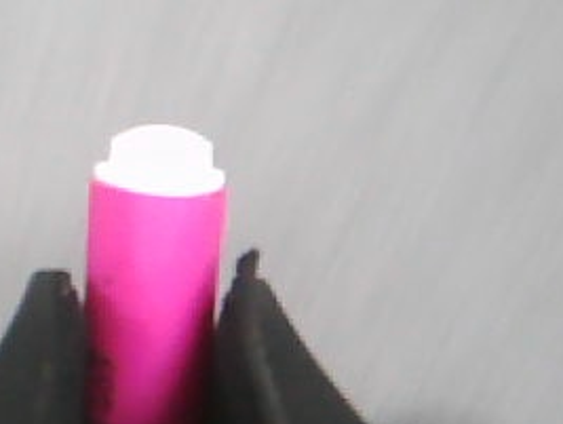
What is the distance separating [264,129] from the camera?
0.39 m

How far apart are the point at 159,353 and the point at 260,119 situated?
11.45 inches

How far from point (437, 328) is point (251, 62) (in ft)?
0.38

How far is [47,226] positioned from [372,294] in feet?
0.38

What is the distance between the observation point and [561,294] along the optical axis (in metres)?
0.41

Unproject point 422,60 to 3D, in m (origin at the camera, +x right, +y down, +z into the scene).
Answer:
(0.058, -0.062, 0.434)

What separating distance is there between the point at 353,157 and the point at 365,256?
4.0 cm

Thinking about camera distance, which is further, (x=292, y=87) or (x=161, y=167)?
(x=292, y=87)

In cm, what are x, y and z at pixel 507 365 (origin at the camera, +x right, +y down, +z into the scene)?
(7.6, 5.1, 38.3)

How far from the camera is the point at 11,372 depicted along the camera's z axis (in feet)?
0.29

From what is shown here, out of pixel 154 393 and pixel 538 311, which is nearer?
pixel 154 393

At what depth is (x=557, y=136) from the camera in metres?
0.44

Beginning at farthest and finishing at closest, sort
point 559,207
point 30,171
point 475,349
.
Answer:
point 559,207
point 475,349
point 30,171

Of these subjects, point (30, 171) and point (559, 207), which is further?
point (559, 207)

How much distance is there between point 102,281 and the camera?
0.338 feet

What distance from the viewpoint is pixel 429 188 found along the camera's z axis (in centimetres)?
40.6

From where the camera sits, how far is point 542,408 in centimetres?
38.1

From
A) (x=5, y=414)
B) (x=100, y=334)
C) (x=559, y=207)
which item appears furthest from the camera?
(x=559, y=207)

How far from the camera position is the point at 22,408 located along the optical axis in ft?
0.28

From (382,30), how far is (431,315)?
12.2 centimetres

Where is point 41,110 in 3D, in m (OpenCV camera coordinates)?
(-0.083, -0.034, 0.355)

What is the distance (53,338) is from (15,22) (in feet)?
0.96

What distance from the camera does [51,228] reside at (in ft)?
1.11
